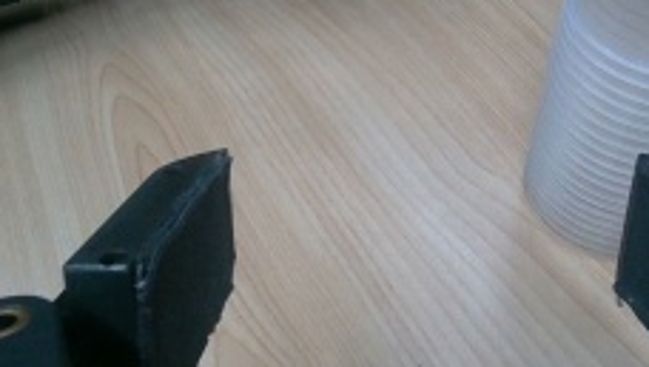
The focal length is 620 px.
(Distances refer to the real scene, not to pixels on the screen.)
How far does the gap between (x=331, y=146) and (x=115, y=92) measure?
11.9 cm

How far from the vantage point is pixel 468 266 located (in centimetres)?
23.8

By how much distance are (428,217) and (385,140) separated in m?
0.05

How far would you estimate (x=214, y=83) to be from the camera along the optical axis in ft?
1.04

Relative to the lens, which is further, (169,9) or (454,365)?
(169,9)

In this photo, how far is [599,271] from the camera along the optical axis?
230mm

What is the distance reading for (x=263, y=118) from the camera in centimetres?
30.0

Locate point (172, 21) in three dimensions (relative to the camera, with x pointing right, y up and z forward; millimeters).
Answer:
(-86, 92, 356)

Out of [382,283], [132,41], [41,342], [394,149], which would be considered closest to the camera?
[41,342]

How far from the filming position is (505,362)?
0.696 feet

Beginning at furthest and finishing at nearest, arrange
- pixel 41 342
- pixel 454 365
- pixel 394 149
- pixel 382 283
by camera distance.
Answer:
pixel 394 149
pixel 382 283
pixel 454 365
pixel 41 342

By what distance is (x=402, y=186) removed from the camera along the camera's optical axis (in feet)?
0.87

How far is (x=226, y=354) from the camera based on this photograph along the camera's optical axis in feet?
0.74

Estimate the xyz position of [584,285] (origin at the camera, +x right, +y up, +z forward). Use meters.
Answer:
(0.098, -0.038, 0.227)

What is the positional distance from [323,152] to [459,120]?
6.6 centimetres

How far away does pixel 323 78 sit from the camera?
0.31m

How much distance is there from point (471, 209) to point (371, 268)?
0.05m

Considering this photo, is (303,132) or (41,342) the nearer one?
(41,342)

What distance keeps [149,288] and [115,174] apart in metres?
0.23

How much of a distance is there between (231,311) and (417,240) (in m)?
0.08

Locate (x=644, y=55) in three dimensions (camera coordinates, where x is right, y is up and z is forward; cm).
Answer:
(9.0, 3.6, 16.6)

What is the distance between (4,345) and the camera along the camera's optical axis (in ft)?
0.21
